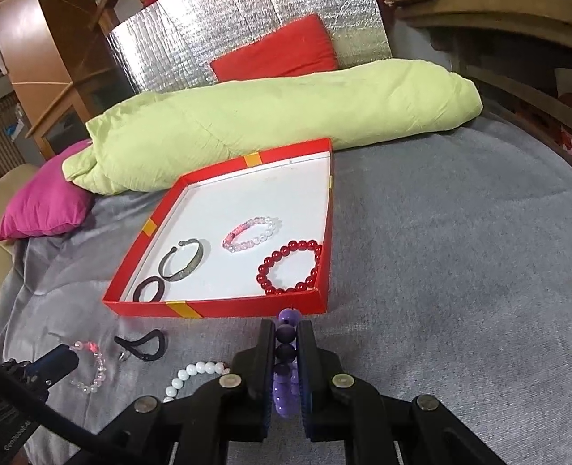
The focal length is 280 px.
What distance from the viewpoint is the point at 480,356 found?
136 millimetres

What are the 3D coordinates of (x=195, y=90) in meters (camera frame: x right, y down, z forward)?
(-0.172, -0.279, 0.462)

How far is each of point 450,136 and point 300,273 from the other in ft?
1.04

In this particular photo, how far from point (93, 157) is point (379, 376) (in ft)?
2.19

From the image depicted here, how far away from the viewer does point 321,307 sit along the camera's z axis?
20.1 cm

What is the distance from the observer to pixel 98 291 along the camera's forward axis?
34.9 centimetres

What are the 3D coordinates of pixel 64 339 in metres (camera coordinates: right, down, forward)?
(-0.332, 0.151, 0.288)

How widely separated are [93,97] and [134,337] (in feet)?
3.38

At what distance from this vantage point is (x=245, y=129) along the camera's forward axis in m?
0.40

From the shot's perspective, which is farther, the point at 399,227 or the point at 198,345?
the point at 399,227

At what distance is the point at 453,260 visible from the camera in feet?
0.67

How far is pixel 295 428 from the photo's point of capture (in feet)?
0.47

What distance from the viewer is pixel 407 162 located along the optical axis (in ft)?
1.09

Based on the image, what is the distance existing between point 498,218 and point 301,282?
20.6 centimetres

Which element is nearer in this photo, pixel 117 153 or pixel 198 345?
pixel 198 345

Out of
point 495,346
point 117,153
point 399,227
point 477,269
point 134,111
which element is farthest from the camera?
point 134,111

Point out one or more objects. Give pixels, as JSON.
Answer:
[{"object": "black cable", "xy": [9, 389]}]

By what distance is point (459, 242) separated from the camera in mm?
213
